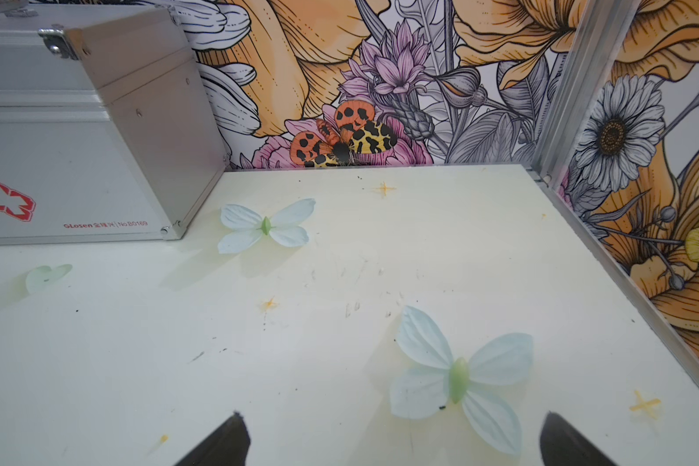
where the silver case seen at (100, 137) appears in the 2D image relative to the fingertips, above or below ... above
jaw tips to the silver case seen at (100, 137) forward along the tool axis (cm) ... 18.3
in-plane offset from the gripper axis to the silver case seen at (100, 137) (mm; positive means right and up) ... -233, 64
